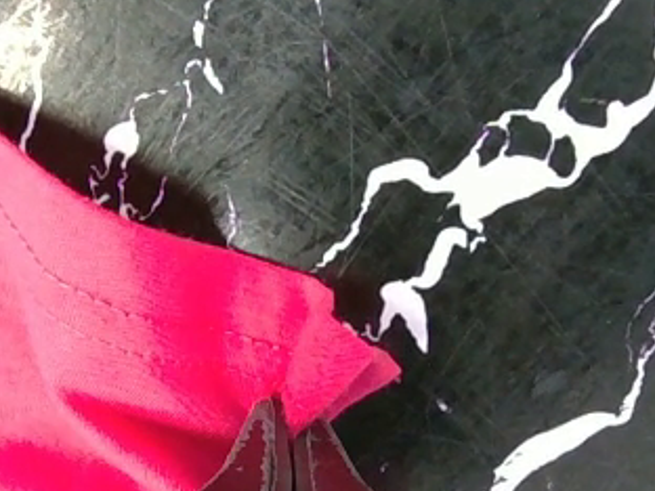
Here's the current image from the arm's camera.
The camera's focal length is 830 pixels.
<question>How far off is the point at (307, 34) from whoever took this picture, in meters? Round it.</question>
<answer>0.14 meters.</answer>
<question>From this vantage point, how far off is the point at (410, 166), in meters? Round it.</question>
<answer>0.14 meters.</answer>
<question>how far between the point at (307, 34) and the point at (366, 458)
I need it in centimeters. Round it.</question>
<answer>8 centimeters.</answer>
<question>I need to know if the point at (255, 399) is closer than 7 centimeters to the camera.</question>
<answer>No.</answer>
